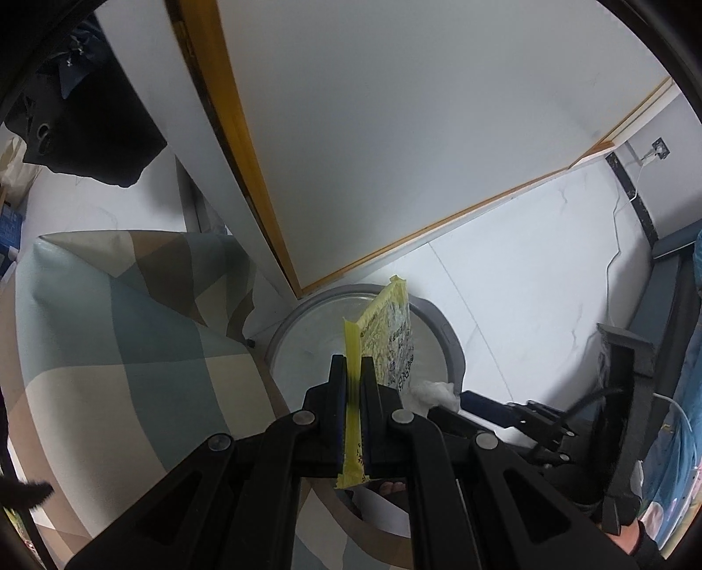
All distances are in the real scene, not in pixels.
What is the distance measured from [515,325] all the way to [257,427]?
553mm

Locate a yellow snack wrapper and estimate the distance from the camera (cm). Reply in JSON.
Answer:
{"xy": [388, 340], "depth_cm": 14.7}

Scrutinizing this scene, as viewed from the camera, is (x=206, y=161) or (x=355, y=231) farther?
(x=355, y=231)

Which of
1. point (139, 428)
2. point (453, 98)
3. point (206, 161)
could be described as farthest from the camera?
point (453, 98)

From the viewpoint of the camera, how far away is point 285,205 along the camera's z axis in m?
0.168

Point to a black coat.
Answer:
[88,132]

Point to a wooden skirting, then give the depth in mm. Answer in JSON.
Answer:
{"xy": [439, 224], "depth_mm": 406}

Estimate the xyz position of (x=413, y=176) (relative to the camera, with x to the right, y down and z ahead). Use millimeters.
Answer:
(58, -111, 222)

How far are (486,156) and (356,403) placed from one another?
0.291 m

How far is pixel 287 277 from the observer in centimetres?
29.8

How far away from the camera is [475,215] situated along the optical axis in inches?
20.19

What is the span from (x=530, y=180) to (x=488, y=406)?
0.547 metres

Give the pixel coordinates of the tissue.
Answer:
[432,393]

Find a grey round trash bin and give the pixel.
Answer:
[443, 327]

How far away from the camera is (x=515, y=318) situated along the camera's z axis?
20.25 inches

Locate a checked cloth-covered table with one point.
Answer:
(114, 351)

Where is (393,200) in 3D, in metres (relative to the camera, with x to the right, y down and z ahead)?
(0.042, -0.096, 0.251)

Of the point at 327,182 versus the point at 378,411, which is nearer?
the point at 378,411

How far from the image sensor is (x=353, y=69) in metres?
0.084

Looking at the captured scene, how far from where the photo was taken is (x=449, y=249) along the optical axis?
52.7 cm

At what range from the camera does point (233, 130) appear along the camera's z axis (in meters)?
0.088

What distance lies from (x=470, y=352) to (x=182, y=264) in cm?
50.2

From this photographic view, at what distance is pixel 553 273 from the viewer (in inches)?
21.46
